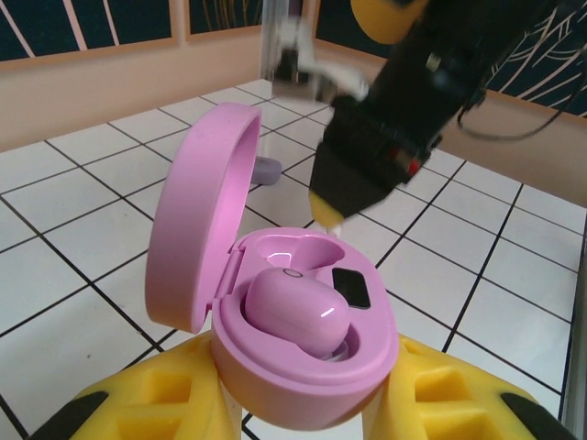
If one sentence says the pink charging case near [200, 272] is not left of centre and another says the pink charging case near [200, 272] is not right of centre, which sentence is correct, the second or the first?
the second
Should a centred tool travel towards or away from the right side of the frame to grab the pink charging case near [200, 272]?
away from
